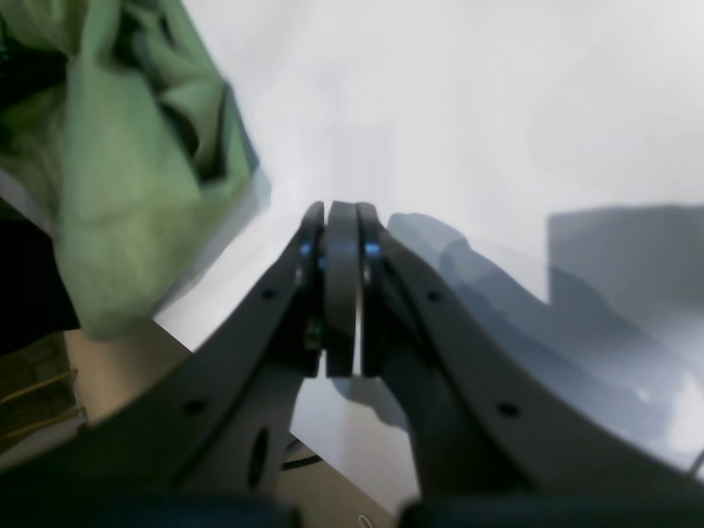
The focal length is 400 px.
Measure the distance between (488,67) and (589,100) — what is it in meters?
0.03

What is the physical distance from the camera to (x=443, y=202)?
133 mm

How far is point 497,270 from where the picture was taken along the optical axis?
0.416 ft

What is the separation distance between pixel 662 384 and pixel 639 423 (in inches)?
0.55

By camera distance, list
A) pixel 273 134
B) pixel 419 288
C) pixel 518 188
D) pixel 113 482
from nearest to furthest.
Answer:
pixel 113 482
pixel 419 288
pixel 518 188
pixel 273 134

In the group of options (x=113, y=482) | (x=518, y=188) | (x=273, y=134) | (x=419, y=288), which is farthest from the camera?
(x=273, y=134)

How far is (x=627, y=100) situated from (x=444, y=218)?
2.24 inches

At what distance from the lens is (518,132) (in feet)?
0.37

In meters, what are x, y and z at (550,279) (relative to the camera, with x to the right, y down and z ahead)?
(0.058, 0.004, 0.118)

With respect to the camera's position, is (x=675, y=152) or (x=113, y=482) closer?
(x=113, y=482)

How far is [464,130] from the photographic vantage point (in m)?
0.12

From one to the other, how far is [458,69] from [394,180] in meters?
0.04

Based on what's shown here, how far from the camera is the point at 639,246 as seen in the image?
0.10 metres

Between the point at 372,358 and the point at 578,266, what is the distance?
65 millimetres

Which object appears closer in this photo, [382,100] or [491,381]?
[491,381]

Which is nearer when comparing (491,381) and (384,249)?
(491,381)

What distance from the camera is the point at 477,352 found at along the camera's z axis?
67 mm

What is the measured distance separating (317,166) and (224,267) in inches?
3.59

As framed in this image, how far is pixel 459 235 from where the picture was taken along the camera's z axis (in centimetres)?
13.2

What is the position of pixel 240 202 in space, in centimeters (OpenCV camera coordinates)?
(-5.5, -3.1, 19.8)

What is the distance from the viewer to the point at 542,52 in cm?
10.4

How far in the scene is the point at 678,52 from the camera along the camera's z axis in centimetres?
8.8

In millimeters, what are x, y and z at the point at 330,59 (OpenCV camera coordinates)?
(-8, -74, 145)
